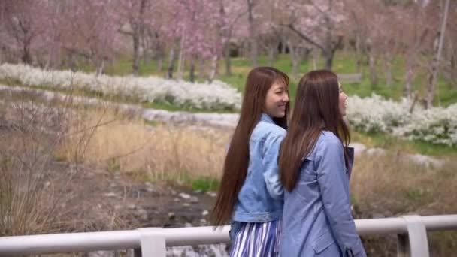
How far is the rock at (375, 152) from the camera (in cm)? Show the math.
Opposite edges: (365, 151), (385, 151)
Physical span ≈ 21.8 cm
Apparent span = 385 - 365 = 20 px
Focal length ≈ 790 px
Depth = focal length * physical span / apparent span = 790 * 21.8 / 20 = 861.1 cm
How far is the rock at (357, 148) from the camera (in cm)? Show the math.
Opposite edges: (351, 143), (360, 154)
Physical span ≈ 16.6 cm
Apparent span = sqrt((360 - 351)^2 + (154 - 143)^2) = 14 px
Depth = focal length * physical span / apparent span = 790 * 16.6 / 14 = 936.7 cm
